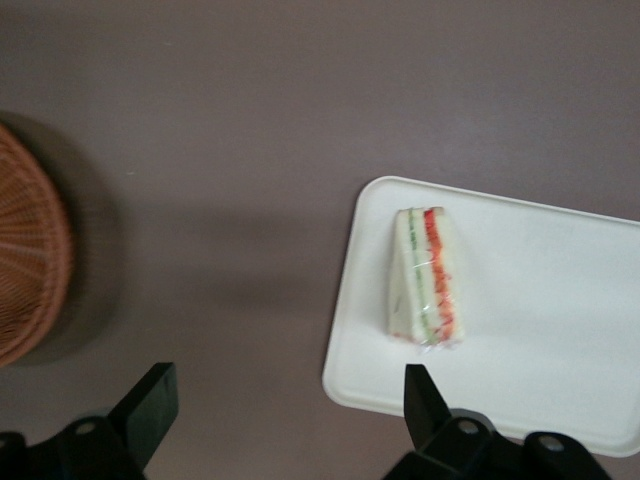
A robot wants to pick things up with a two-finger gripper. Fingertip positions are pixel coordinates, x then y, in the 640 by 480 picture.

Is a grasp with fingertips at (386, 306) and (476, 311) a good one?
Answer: Yes

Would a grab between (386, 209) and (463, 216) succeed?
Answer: No

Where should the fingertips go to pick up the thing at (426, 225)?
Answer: [[386, 271], [471, 276]]

